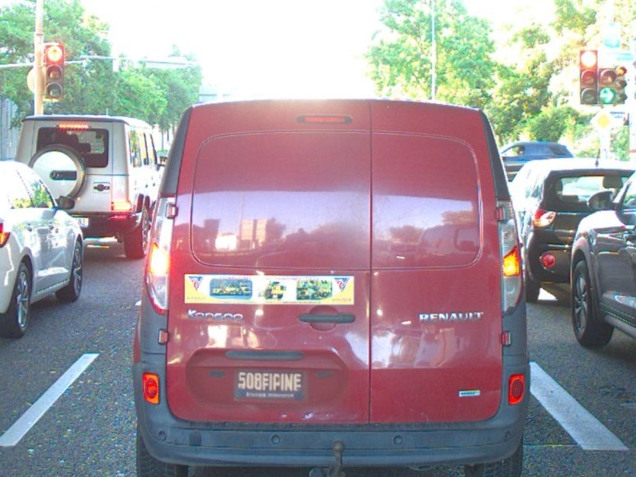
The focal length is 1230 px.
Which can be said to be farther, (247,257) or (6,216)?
(6,216)

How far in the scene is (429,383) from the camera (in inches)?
201

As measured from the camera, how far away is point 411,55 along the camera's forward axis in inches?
2862

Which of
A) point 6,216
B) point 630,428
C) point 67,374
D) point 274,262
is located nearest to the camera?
point 274,262

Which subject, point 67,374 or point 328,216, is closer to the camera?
point 328,216

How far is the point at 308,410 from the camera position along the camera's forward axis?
511 cm

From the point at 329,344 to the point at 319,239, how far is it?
41 centimetres

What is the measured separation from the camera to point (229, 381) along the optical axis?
5.11m

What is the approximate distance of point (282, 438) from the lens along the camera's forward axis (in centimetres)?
506

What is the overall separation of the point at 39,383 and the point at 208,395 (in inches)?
142

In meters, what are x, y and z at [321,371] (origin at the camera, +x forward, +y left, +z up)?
(5.06, -0.01, -0.52)

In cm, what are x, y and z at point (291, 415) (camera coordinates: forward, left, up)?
(510, 11, -69)

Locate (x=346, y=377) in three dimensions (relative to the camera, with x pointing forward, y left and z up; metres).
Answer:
(5.09, -0.12, -0.55)

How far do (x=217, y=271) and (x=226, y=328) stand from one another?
22 centimetres

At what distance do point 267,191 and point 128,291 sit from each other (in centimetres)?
892

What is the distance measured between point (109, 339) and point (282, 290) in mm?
5460

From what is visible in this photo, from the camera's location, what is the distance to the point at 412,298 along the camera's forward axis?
201 inches

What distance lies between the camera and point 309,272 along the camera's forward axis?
5.08m

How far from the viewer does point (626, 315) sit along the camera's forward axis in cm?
911

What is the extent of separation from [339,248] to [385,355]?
1.52 ft

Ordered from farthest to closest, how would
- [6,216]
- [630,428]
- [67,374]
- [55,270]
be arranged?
[55,270], [6,216], [67,374], [630,428]

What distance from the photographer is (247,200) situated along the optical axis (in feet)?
16.7

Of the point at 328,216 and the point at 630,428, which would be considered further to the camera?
the point at 630,428
